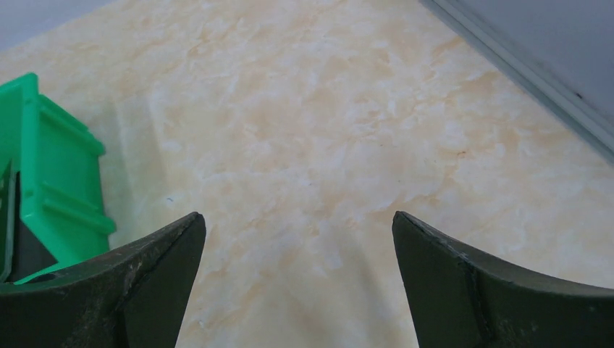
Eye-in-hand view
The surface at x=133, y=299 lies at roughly 8.6 centimeters from the camera.
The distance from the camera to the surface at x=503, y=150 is 23.9 centimeters.
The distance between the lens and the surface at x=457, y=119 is 25.8 centimeters.
